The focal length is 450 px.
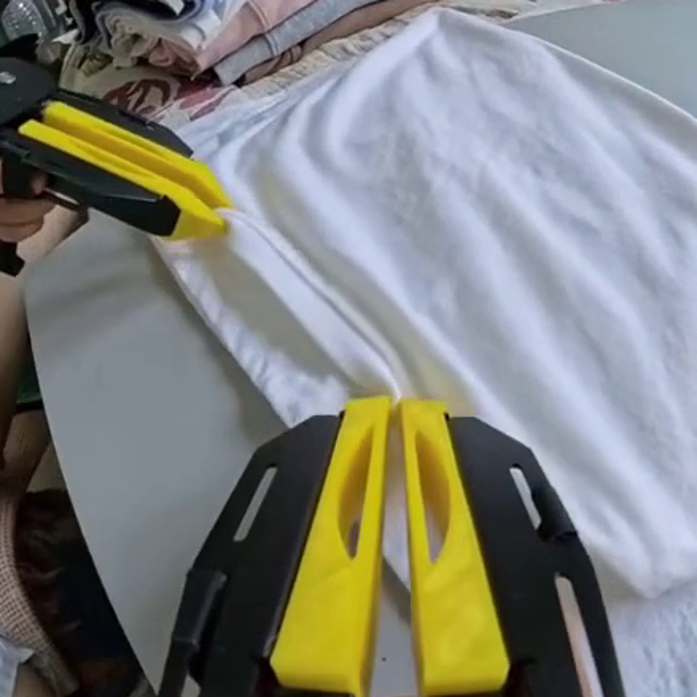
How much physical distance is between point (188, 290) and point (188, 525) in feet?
0.46

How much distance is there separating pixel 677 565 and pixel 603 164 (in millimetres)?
248

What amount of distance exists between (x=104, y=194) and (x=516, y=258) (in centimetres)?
20.9

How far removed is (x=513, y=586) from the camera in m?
0.06

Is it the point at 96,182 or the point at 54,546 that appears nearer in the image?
the point at 96,182

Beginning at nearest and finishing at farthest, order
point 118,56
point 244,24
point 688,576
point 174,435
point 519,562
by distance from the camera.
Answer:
1. point 519,562
2. point 688,576
3. point 174,435
4. point 244,24
5. point 118,56

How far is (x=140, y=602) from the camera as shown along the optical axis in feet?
0.61

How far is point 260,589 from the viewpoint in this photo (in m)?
0.07

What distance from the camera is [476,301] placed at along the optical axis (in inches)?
8.69

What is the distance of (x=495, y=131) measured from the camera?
0.29 metres

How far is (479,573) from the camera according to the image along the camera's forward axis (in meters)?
0.07

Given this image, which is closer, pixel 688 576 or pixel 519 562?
pixel 519 562

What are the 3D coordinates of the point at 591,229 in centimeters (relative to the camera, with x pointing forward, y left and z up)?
(23.3, -13.7, 7.3)

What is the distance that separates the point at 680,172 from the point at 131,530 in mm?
398

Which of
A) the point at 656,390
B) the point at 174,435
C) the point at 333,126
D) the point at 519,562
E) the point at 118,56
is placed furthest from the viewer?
the point at 118,56

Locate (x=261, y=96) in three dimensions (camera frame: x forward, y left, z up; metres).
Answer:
(0.447, 0.097, 0.271)

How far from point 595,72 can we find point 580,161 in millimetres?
134

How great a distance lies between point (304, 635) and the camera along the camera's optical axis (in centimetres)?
6.0

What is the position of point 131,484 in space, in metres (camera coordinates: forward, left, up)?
(0.218, 0.117, -0.068)

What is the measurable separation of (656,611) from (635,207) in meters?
0.23

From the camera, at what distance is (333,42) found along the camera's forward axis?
0.49 metres

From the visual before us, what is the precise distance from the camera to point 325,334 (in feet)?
0.74

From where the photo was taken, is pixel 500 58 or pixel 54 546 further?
pixel 54 546
